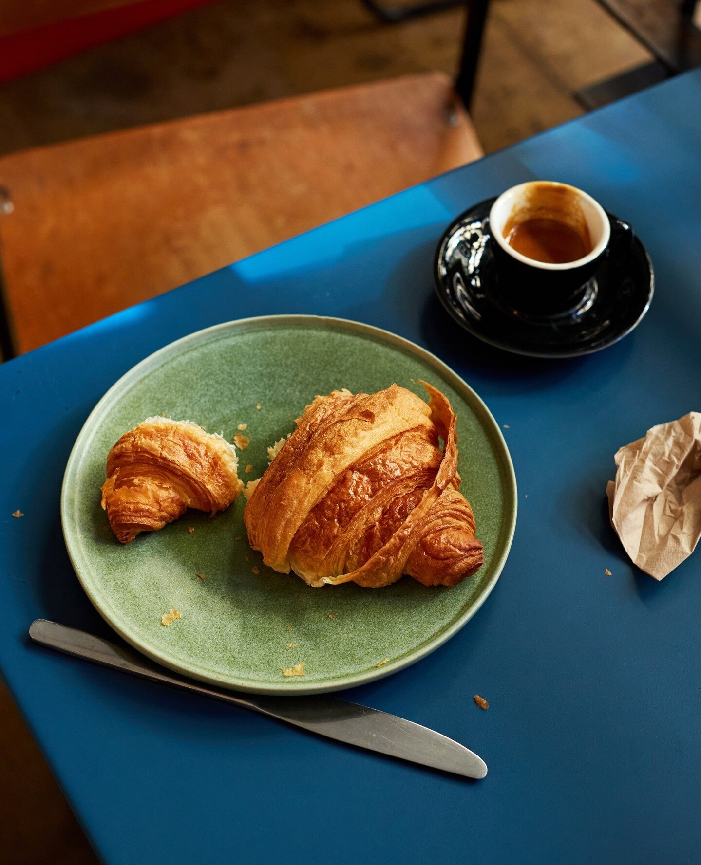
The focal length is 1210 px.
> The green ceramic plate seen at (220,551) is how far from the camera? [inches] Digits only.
22.8
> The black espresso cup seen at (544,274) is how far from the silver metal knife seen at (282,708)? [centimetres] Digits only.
26.2
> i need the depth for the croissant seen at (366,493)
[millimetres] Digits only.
560
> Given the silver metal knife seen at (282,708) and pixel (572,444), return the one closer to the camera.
silver metal knife seen at (282,708)
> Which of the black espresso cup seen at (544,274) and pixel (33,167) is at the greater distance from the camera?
pixel (33,167)
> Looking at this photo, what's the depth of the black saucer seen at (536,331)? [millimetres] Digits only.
657
